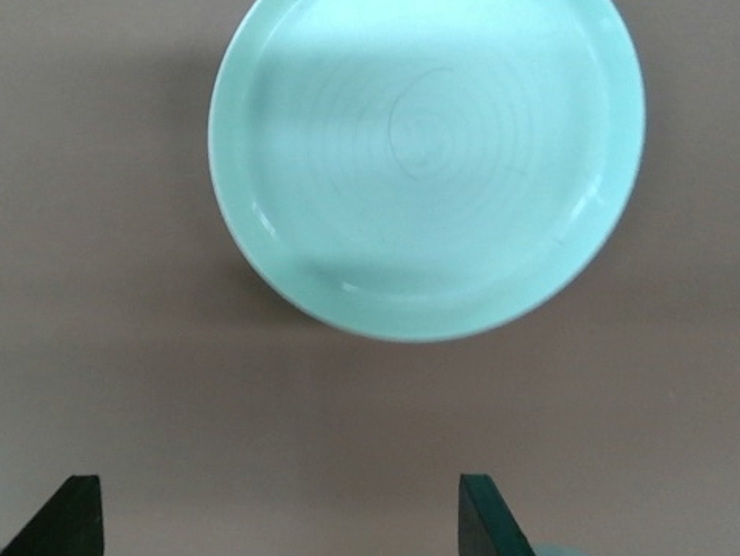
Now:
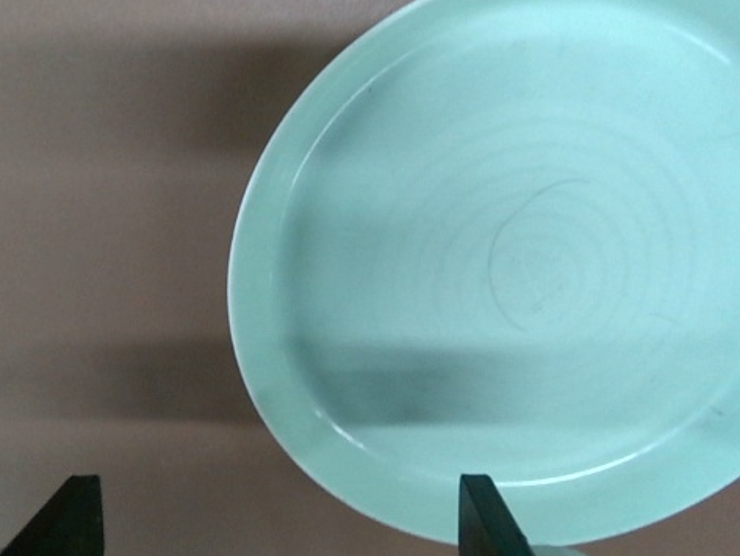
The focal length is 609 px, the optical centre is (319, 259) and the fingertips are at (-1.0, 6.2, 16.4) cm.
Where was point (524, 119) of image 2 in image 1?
[404, 27]
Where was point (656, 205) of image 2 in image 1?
[501, 86]
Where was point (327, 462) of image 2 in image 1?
[302, 290]
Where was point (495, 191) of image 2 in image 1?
[388, 78]
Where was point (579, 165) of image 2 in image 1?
[445, 57]
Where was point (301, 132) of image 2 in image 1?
[252, 35]
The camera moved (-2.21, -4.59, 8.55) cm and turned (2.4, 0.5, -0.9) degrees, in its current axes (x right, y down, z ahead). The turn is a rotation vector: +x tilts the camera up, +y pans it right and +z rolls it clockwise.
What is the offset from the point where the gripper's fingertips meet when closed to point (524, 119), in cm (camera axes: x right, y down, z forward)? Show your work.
Same point in image 1: (404, 27)
Lens distortion: small
With the camera's turn undone = (404, 27) rotated by (-2.4, -0.5, 0.9) degrees = (401, 57)
Shift in x = 401 - 524 = -123 px
Pixels from centre = 401 - 319 = 82 px
Depth = (focal length * move right - pixels from centre * move ahead) / shift = (609 * (-2.21) - 82 * 8.55) / (-123) = (-1345.89 - 701.1) / (-123) = -2046.99 / (-123) = 16.6 cm
Right of the camera = (x - centre x) * depth / focal length = (524 - 319) * 16.6 / 609 = 5.6 cm
Down from the camera = (y - centre y) * depth / focal length = (119 - 259) * 16.6 / 609 = -3.8 cm
From the fingertips = (right, down, depth) - fingertips = (5.6, -3.8, 16.6) - (-1.0, 6.2, 16.4) = (6.6, -10.0, 0.2) cm
Between the fingers? no
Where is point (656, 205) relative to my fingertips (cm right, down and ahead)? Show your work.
Same point in image 1: (501, 86)
Lens distortion: small
With the camera's turn undone = (501, 86) rotated by (-2.4, -0.5, 0.9) degrees = (496, 116)
Shift in x = 496 - 656 = -160 px
Pixels from centre = 496 - 319 = 177 px
Depth = (focal length * move right - pixels from centre * move ahead) / shift = (609 * (-2.21) - 177 * 8.55) / (-160) = (-1345.89 - 1513.35) / (-160) = -2859.24 / (-160) = 17.9 cm
Right of the camera = (x - centre x) * depth / focal length = (656 - 319) * 17.9 / 609 = 9.9 cm
Down from the camera = (y - centre y) * depth / focal length = (205 - 259) * 17.9 / 609 = -1.6 cm
From the fingertips = (right, down, depth) - fingertips = (9.9, -1.6, 17.9) - (-1.0, 6.2, 16.4) = (10.9, -7.8, 1.5) cm
Between the fingers? no
